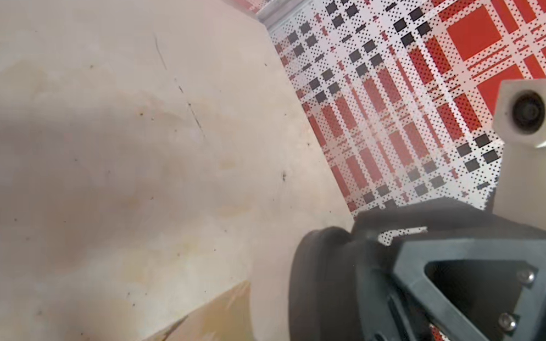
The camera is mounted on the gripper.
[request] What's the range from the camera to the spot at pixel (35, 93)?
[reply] 28.2 cm
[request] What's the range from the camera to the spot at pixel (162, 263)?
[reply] 30.5 cm
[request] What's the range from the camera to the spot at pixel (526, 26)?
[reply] 62.2 cm
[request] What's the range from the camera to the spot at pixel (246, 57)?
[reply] 62.0 cm
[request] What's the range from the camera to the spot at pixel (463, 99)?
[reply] 67.4 cm
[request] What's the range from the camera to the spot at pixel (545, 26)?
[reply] 60.9 cm
